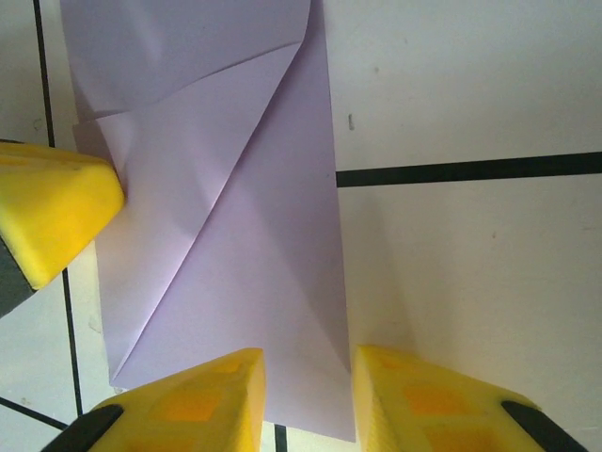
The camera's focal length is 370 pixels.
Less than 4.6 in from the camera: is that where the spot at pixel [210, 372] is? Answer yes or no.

yes

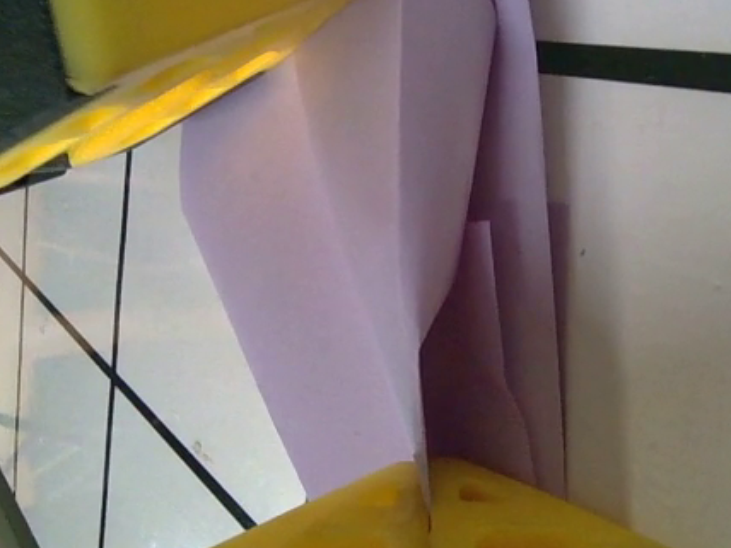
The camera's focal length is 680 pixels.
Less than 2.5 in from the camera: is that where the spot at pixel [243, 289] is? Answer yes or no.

no

